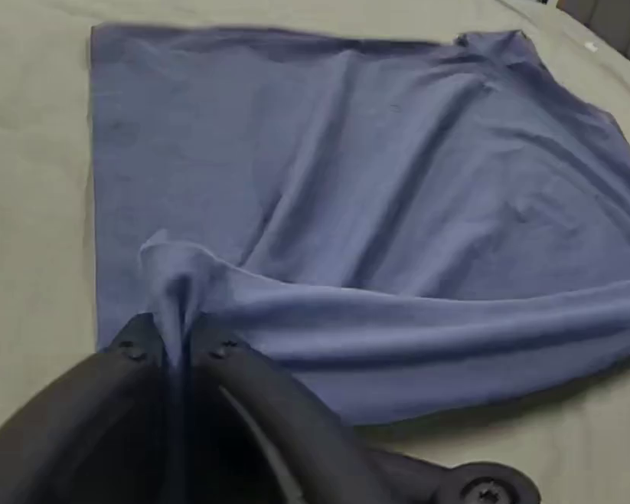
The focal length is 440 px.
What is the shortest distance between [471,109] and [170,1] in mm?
370

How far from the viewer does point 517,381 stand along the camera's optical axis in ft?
0.620

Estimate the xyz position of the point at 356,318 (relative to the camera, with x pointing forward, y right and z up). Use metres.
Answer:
(0.168, 0.016, -0.025)

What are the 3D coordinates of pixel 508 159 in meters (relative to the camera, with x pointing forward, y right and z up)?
(0.384, 0.183, 0.072)

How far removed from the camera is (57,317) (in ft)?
0.582

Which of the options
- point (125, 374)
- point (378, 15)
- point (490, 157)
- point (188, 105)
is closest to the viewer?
point (125, 374)

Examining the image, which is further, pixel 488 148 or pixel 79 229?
pixel 488 148

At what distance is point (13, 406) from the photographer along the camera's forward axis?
147mm

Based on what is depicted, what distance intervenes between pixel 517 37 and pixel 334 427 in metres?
0.642

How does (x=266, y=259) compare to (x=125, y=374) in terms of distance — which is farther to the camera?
(x=266, y=259)

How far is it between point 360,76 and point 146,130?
22.4 centimetres

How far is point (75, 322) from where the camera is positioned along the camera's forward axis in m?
0.180

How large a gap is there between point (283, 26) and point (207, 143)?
0.854ft

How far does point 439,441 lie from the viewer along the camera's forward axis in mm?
200

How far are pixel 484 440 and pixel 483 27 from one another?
72.3 cm

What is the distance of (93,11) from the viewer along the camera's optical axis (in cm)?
37.6

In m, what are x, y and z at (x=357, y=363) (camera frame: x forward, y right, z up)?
(0.164, 0.017, -0.042)

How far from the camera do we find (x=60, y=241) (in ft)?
0.658

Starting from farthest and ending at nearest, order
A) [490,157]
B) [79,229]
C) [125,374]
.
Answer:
[490,157]
[79,229]
[125,374]

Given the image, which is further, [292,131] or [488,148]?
[488,148]

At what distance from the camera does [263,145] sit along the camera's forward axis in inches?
11.72

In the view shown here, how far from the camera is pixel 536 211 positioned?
342 mm

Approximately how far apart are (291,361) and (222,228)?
11.1 cm
